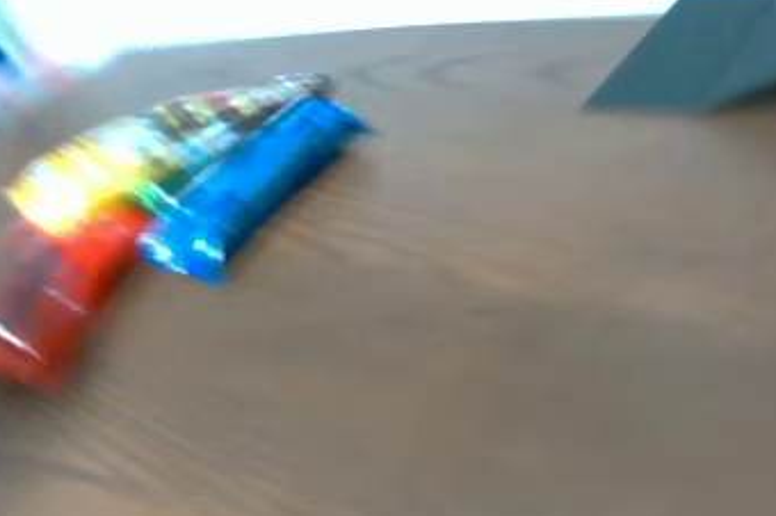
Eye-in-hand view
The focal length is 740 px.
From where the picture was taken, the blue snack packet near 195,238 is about 18 inches away.
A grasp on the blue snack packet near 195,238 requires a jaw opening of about 2 inches.
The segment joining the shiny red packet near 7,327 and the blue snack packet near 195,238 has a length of 5 inches.
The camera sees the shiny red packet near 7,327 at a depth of 17 inches.
